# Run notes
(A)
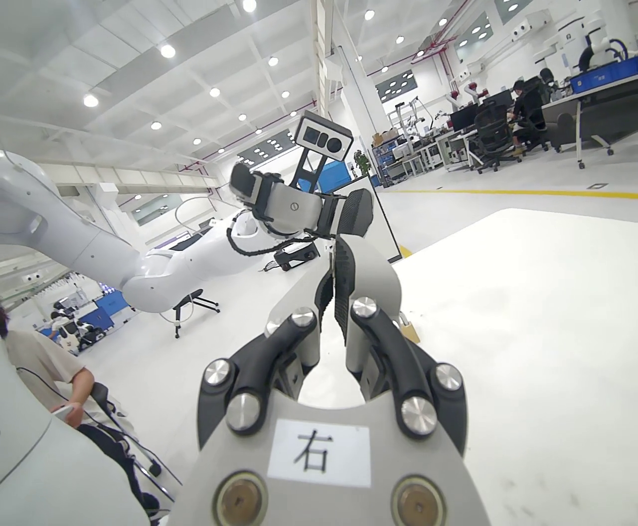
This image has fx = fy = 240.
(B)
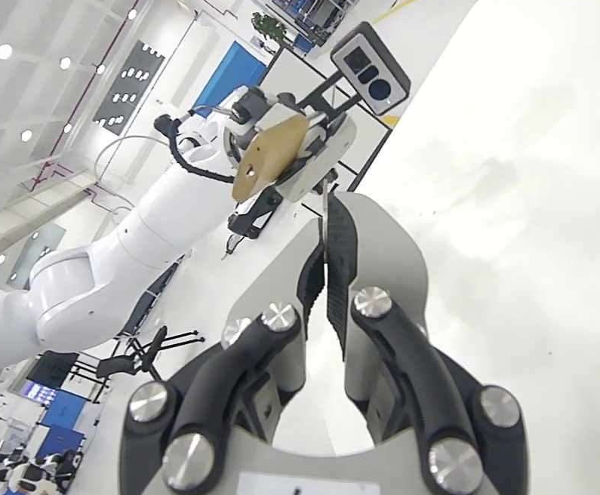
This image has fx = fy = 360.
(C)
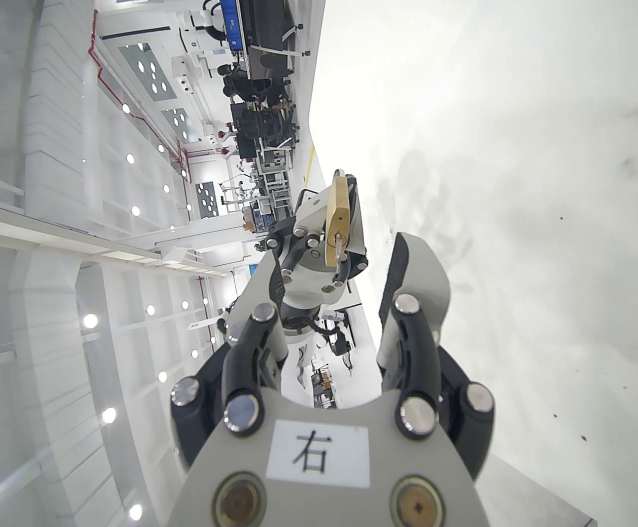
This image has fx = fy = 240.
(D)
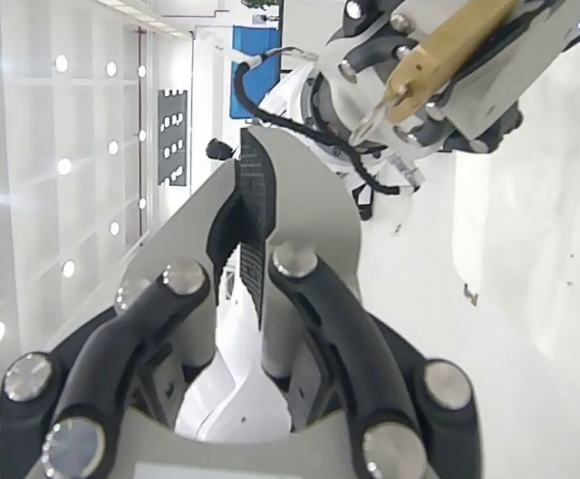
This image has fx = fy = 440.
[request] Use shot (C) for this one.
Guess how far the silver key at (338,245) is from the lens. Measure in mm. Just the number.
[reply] 157
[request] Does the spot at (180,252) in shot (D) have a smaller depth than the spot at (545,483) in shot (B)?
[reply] yes
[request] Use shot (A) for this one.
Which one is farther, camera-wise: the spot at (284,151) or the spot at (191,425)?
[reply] spot at (284,151)
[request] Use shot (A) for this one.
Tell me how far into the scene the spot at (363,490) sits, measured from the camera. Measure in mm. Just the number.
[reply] 49
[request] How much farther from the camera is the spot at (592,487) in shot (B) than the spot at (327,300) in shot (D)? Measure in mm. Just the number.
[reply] 78
